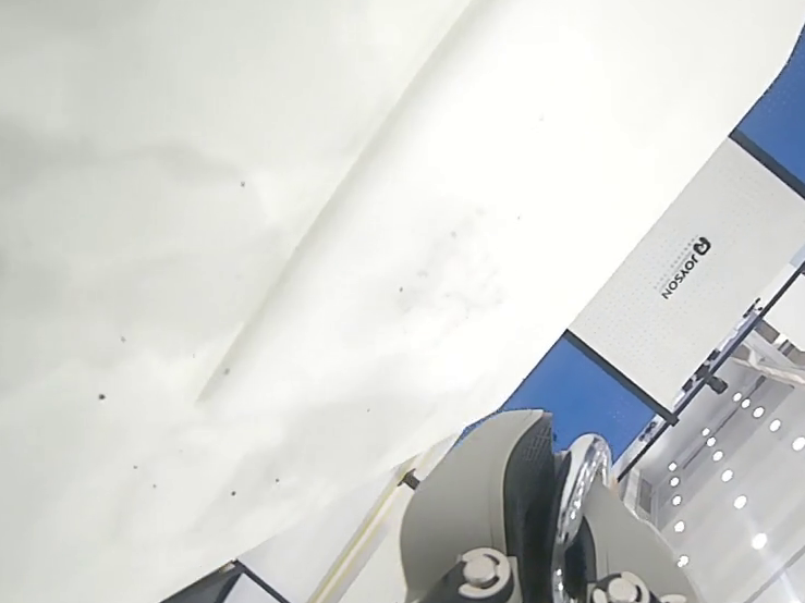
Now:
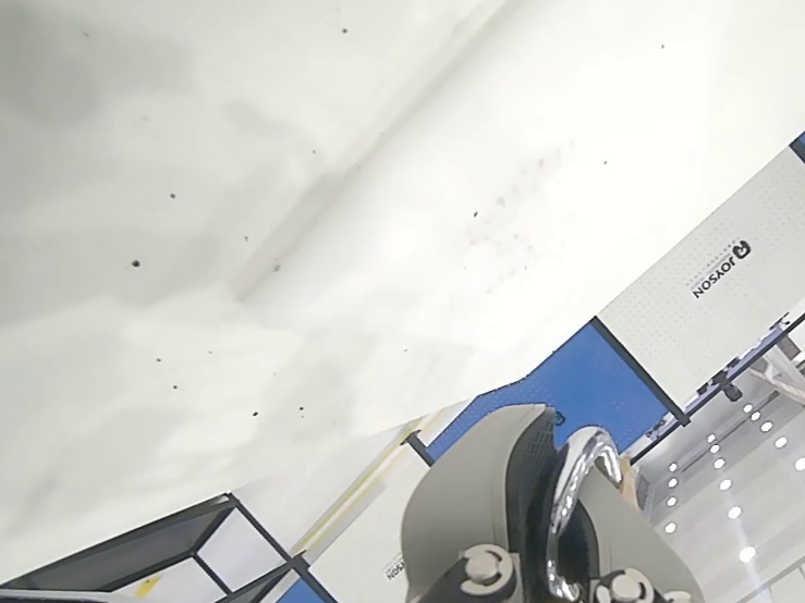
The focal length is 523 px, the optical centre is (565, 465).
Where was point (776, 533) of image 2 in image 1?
[785, 516]
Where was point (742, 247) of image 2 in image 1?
[702, 244]
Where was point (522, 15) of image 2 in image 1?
[398, 131]
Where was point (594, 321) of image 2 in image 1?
[566, 334]
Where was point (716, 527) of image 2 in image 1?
[724, 519]
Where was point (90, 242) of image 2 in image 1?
[60, 389]
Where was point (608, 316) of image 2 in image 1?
[580, 327]
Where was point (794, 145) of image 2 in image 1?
[733, 136]
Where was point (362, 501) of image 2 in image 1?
[369, 547]
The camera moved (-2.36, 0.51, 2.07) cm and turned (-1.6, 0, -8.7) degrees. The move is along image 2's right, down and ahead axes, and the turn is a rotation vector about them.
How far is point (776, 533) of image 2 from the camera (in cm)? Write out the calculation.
Same point in image 1: (785, 516)
Lens distortion: small
Without the rotation = (785, 516) rotated by (1.6, 0, 8.7) degrees = (775, 534)
Parallax in x = 775 - 776 = -1 px, too small to triangulate
Estimated depth ≈ 835.0 cm
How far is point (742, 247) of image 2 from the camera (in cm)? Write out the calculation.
Same point in image 1: (702, 244)
Lens distortion: small
Without the rotation = (702, 244) rotated by (1.6, 0, 8.7) degrees = (737, 250)
Parallax in x = 737 - 742 = -5 px, too small to triangulate
Estimated depth ≈ 310.6 cm
